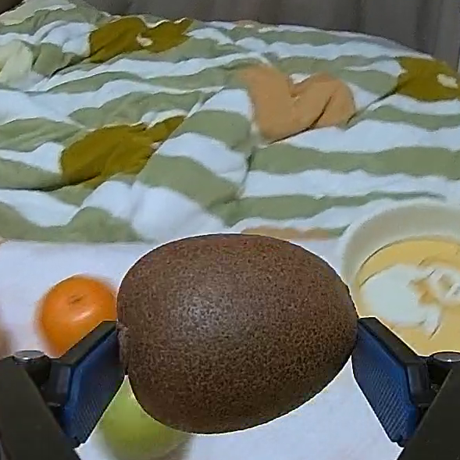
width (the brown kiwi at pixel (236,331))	58 mm.
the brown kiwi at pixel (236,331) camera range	126 mm.
